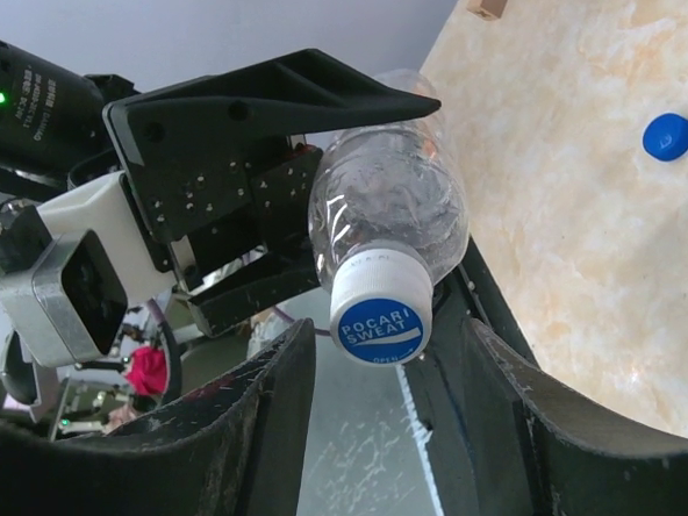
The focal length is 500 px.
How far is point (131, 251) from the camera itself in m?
0.230

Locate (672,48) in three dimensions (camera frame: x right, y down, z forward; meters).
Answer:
(0.232, -0.149, 0.329)

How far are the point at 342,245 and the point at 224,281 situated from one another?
0.097 m

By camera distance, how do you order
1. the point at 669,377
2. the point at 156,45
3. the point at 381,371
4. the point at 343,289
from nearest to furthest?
1. the point at 343,289
2. the point at 669,377
3. the point at 381,371
4. the point at 156,45

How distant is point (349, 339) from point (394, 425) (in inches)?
16.62

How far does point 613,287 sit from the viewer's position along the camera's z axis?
331mm

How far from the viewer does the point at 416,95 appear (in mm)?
212

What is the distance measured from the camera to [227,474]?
7.0 cm

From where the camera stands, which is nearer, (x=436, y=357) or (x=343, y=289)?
(x=343, y=289)

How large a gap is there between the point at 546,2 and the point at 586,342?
341mm

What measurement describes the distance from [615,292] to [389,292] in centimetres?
26.3

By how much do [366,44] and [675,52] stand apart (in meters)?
0.482

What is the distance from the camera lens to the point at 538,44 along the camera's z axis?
0.471 metres

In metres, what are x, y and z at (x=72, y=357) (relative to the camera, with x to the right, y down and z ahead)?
(-0.100, 0.037, 0.199)

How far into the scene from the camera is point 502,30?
53.4cm

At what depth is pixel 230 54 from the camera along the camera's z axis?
2.365 feet

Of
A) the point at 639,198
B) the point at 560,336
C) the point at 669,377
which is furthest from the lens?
the point at 560,336

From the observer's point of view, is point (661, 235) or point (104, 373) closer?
point (661, 235)

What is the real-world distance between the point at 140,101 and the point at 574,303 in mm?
311

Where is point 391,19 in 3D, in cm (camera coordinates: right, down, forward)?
(6.9, -34.1, 71.3)

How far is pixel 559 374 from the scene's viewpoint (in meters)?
0.356

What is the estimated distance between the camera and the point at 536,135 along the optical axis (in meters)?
0.442

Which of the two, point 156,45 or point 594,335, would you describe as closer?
point 594,335
